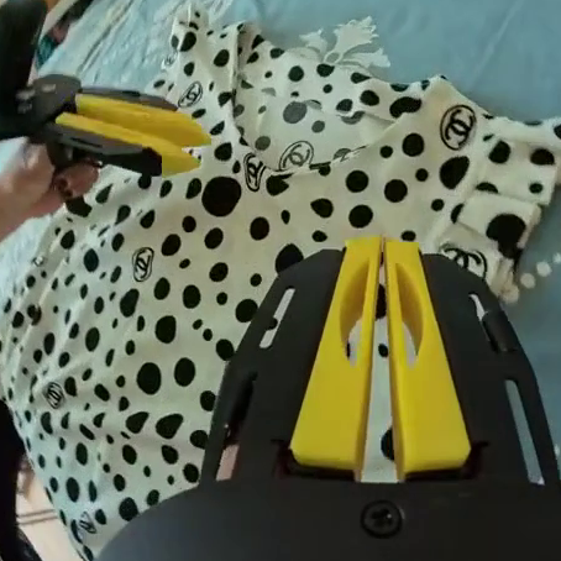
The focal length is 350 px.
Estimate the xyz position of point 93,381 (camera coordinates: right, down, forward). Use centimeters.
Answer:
(-23.0, 11.9, 39.2)

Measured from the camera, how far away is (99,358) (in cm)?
40.6

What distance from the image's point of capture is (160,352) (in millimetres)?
359

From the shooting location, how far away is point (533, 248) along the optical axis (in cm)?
22.4

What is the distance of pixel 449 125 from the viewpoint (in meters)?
0.265

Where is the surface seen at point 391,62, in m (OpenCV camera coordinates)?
(0.111, -0.244, 0.325)

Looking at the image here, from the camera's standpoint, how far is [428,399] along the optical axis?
0.066 metres

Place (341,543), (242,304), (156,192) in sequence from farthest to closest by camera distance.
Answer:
1. (156,192)
2. (242,304)
3. (341,543)

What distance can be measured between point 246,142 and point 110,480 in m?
0.419

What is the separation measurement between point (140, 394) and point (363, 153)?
13.34 inches

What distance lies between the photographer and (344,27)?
36.9 centimetres

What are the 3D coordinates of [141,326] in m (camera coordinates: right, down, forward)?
(-0.154, 0.051, 0.377)

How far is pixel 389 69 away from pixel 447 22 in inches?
4.04

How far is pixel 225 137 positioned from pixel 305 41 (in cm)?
17.1

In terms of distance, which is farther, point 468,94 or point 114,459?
point 114,459

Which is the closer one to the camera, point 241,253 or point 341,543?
point 341,543

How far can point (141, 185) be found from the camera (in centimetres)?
43.1

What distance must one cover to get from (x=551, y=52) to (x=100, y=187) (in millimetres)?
597

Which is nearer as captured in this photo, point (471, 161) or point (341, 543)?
point (341, 543)

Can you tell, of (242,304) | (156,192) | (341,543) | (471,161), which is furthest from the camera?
(156,192)

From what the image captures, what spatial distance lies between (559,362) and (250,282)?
0.276m

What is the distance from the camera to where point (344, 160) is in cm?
31.0

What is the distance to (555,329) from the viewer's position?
0.205m
